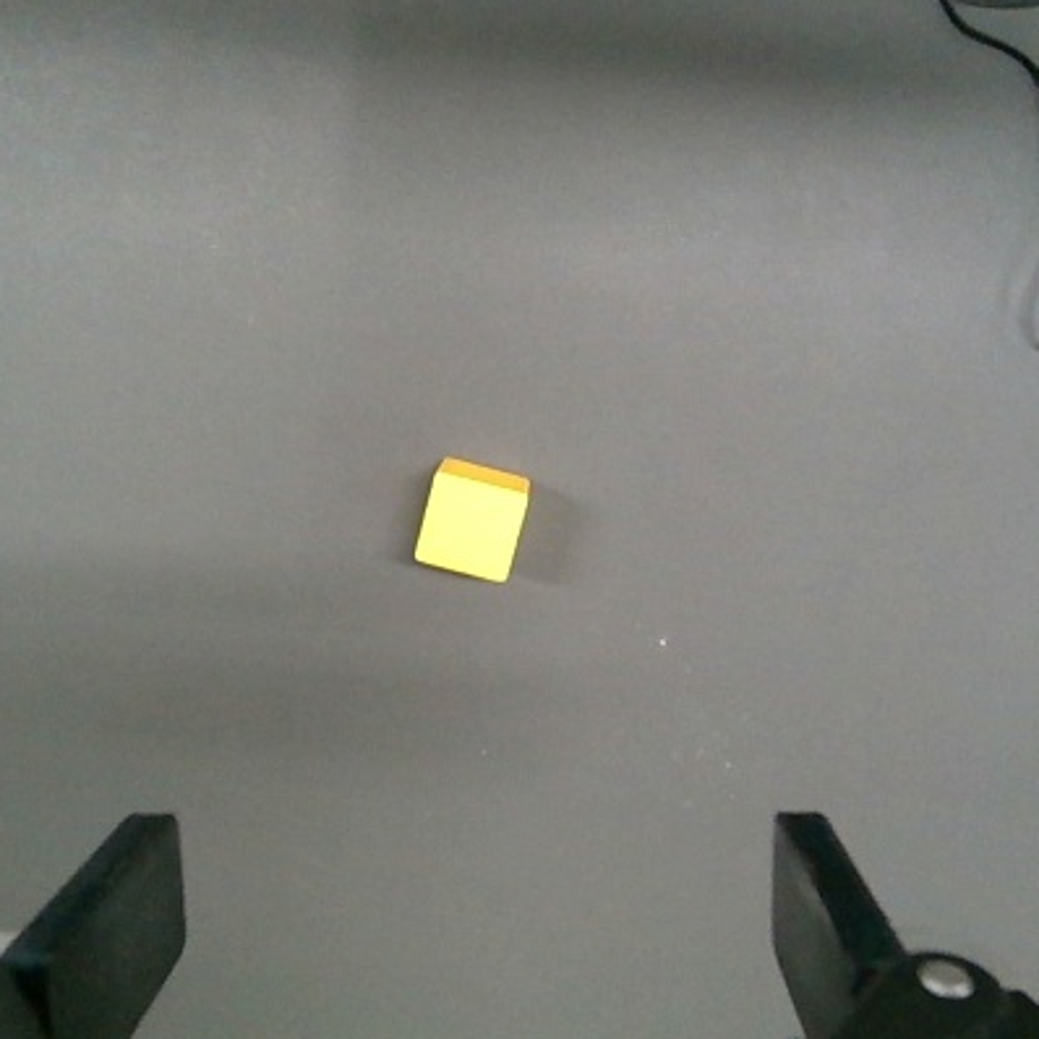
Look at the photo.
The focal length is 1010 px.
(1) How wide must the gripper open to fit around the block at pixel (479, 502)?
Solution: 5.0 centimeters
